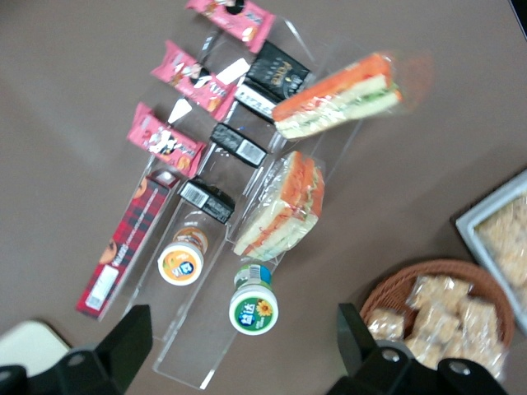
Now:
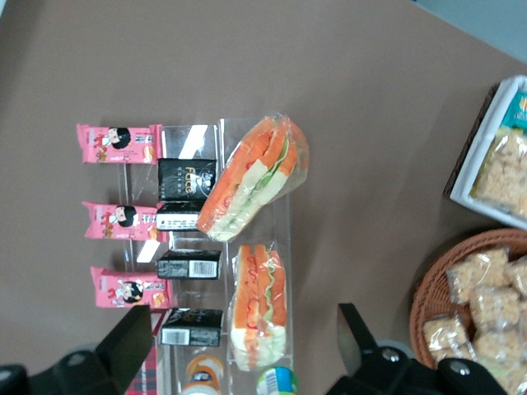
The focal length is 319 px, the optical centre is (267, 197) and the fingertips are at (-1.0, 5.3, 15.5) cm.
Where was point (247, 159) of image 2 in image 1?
[366, 71]
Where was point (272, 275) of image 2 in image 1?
[315, 183]
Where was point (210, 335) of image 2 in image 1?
[223, 210]
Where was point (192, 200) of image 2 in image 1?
[271, 92]
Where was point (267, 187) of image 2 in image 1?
[370, 103]
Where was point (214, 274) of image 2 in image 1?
[257, 162]
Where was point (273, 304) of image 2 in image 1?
[313, 201]
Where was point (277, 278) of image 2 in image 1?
[318, 187]
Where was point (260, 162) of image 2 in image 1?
[382, 77]
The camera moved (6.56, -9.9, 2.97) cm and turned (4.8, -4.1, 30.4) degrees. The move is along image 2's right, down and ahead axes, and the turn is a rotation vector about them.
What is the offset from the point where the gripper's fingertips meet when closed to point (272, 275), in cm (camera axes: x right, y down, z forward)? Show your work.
Match in image 1: (315, 183)
Lens distortion: small
Corrected for the turn = (315, 183) rotated by (-4.8, 4.1, -30.4) degrees = (330, 180)
Disparity in y = 180 - 275 = -95 px
Pixels from centre = 180 - 197 = -17 px
Depth = (focal length * move down - pixels from centre * move ahead) / disparity = (319 * (-9.9) - (-17) * 2.97) / (-95) = (-3158.1 - (-50.49)) / (-95) = -3107.61 / (-95) = 32.7 cm
Right of the camera = (x - centre x) * depth / focal length = (272 - 267) * 32.7 / 319 = 0.5 cm
Down from the camera = (y - centre y) * depth / focal length = (275 - 197) * 32.7 / 319 = 8.0 cm
Offset = (right, down, depth) - fingertips = (0.5, 8.0, 32.7) - (-1.0, 5.3, 15.5) = (1.5, 2.7, 17.2) cm
Would closing now pinch that exact spot? no
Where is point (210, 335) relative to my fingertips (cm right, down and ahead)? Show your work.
Match in image 1: (223, 210)
Lens distortion: small
Corrected for the turn = (223, 210) rotated by (-4.8, 4.1, -30.4) degrees = (264, 250)
Disparity in y = 250 - 335 = -85 px
Pixels from centre = 250 - 197 = 53 px
Depth = (focal length * move down - pixels from centre * move ahead) / disparity = (319 * (-9.9) - 53 * 2.97) / (-85) = (-3158.1 - 157.41) / (-85) = -3315.51 / (-85) = 39.0 cm
Right of the camera = (x - centre x) * depth / focal length = (210 - 267) * 39.0 / 319 = -7.0 cm
Down from the camera = (y - centre y) * depth / focal length = (335 - 197) * 39.0 / 319 = 16.9 cm
Offset = (right, down, depth) - fingertips = (-7.0, 16.9, 39.0) - (-1.0, 5.3, 15.5) = (-6.0, 11.6, 23.5) cm
Would closing now pinch that exact spot? no
